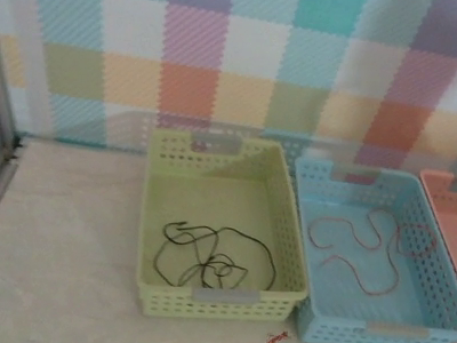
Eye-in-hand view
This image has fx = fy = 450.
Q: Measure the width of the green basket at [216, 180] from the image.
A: 23 cm
